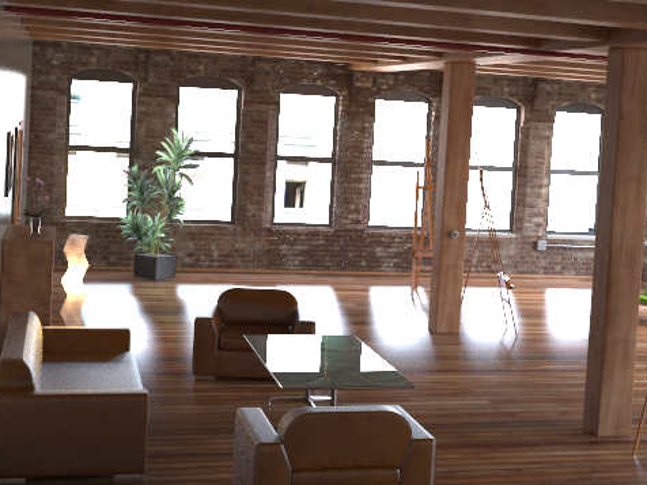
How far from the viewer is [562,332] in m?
14.1

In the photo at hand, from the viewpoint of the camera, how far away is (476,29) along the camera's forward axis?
8880mm

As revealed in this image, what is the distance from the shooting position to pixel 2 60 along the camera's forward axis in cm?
895

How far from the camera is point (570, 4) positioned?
7427mm

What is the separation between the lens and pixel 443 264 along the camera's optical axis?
1363cm

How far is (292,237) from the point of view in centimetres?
1820

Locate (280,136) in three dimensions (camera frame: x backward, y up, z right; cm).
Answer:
(-1817, 159, -63)

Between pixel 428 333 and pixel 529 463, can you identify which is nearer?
pixel 529 463

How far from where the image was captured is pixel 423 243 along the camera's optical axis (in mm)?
18624

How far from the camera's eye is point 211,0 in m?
8.43

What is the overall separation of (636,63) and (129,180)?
917cm

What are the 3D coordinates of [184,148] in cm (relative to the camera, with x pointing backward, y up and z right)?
(-1708, 131, -192)

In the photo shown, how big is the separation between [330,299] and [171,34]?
15.0ft

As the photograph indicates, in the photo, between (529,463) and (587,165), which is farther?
(587,165)

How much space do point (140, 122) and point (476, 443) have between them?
9.81 metres

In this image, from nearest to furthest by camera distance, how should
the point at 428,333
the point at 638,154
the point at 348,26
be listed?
the point at 638,154
the point at 348,26
the point at 428,333

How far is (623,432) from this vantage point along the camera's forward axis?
31.1ft

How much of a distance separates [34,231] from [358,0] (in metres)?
4.70

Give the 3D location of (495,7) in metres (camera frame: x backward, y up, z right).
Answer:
(-7.33, 1.46, 1.06)

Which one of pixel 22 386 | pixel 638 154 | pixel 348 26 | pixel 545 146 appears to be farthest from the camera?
pixel 545 146

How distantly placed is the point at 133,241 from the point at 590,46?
9735mm

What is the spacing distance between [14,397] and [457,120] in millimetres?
7024
